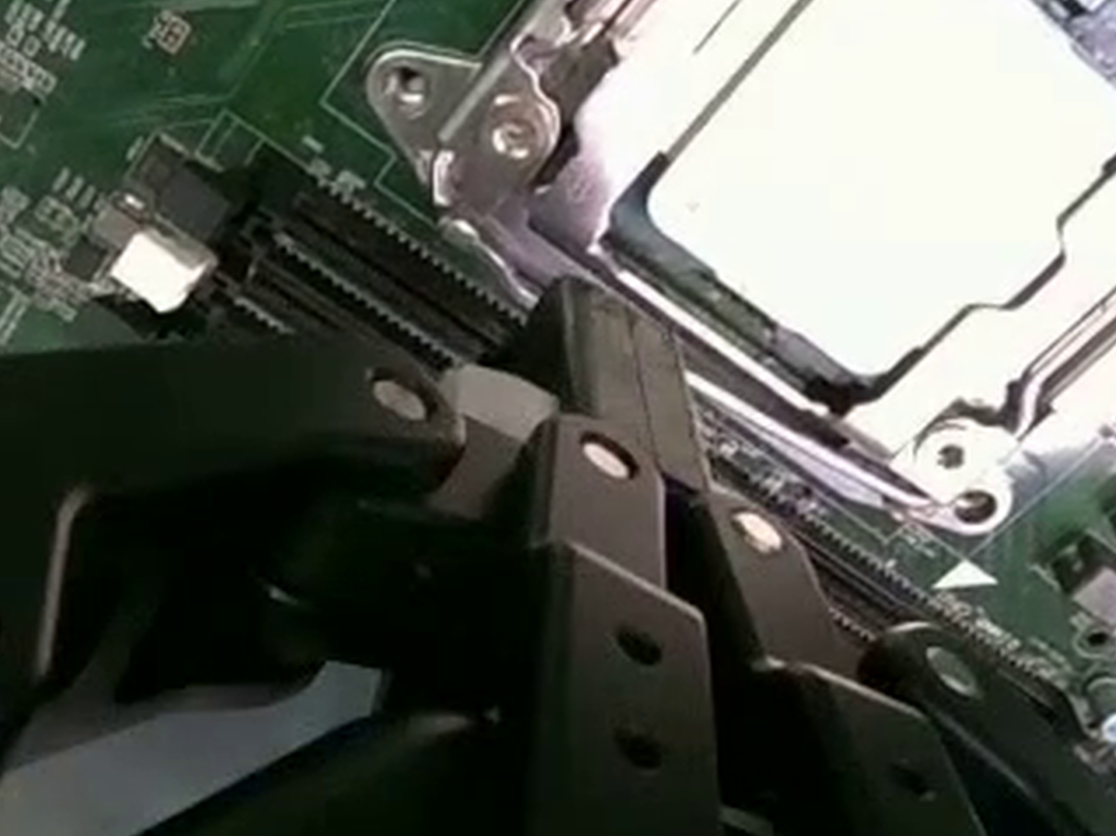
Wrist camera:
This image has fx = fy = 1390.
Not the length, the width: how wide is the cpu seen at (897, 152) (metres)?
That'd be about 0.04 metres.
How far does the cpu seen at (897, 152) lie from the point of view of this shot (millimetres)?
Roughly 156 millimetres from the viewpoint.
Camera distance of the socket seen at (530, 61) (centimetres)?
Roughly 16 centimetres from the viewpoint.
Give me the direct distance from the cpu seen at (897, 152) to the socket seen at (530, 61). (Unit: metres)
Looks like 0.04 metres.
